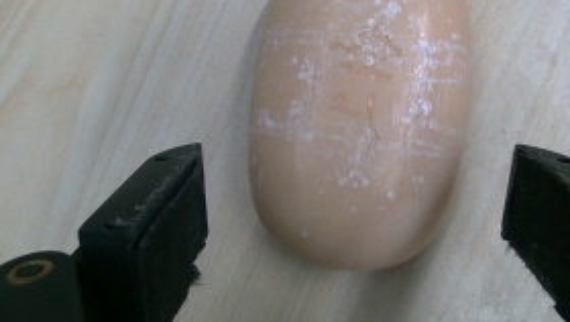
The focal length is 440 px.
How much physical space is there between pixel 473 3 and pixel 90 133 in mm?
127

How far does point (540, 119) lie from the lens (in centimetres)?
12.7

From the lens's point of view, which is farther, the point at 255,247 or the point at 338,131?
the point at 255,247

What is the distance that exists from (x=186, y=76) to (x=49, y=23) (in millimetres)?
49

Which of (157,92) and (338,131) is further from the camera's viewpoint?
(157,92)

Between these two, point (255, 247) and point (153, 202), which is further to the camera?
point (255, 247)

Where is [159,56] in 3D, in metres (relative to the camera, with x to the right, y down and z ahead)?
(-0.040, -0.033, 0.143)

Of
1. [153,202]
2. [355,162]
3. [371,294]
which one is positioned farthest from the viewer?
[371,294]

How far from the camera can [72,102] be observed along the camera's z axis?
0.146 meters

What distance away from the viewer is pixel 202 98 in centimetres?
14.0

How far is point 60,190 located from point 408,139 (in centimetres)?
10.9

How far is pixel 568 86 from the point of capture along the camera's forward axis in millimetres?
127

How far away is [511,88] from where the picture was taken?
129mm

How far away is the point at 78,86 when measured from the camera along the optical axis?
0.146 m

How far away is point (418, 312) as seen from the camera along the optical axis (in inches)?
5.10

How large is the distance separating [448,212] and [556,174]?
0.175 ft

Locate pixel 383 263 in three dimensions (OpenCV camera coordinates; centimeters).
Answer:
(2.6, 2.7, 11.3)

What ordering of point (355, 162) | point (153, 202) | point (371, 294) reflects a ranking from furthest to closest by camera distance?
point (371, 294) > point (355, 162) > point (153, 202)

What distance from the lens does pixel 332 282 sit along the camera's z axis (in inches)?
5.23

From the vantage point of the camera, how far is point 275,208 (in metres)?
0.112

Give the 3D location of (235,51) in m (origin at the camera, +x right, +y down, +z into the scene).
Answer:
(-0.015, -0.034, 0.140)

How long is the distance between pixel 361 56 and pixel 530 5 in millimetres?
65
